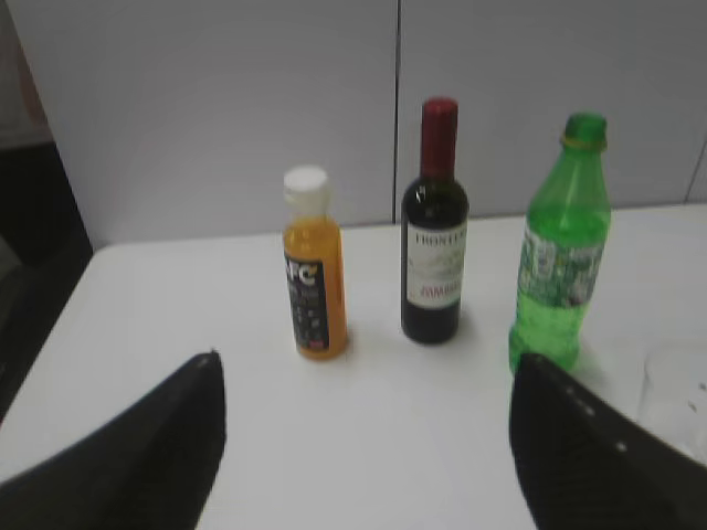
From the camera, how far is the spot at pixel (250, 495)?
443 millimeters
If I'm looking through this camera, how far away is the spot at pixel (256, 478)?
456 millimeters
depth of the spot at pixel (436, 231)
478 millimeters
